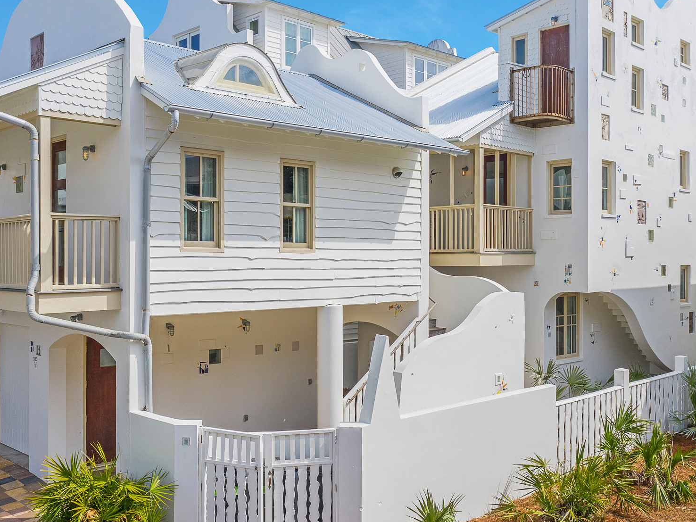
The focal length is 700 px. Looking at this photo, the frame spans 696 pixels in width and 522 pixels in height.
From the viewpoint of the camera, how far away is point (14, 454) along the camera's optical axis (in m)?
13.2

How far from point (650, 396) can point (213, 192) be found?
30.2 feet

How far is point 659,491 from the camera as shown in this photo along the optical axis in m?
10.4

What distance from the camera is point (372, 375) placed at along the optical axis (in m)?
8.80

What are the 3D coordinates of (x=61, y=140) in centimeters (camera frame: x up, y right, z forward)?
(210, -497, 1213)

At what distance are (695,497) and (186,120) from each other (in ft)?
31.9

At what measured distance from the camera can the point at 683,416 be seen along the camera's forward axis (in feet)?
46.5

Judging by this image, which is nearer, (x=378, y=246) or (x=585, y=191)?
(x=378, y=246)

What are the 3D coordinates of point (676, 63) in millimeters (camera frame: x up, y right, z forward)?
(5375, 8968, 18948)

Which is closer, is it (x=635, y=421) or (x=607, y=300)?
(x=635, y=421)

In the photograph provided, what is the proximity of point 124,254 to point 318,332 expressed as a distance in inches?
151

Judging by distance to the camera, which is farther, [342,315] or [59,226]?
[342,315]

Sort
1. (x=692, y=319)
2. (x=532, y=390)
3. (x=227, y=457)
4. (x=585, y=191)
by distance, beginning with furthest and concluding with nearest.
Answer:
(x=692, y=319) → (x=585, y=191) → (x=532, y=390) → (x=227, y=457)

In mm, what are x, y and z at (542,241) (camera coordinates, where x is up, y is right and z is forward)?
(466, 4684, 16737)

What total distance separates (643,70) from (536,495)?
12404 millimetres

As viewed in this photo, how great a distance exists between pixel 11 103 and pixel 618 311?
14.4 meters

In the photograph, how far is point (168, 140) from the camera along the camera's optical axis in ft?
34.0

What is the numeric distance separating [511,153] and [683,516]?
914 cm

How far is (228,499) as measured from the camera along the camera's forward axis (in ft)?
28.3

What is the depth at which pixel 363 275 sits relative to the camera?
12943mm

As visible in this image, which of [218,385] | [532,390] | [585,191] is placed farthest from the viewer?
[585,191]

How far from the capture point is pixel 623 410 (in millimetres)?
12556

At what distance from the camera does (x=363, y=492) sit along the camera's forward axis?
8.55 metres
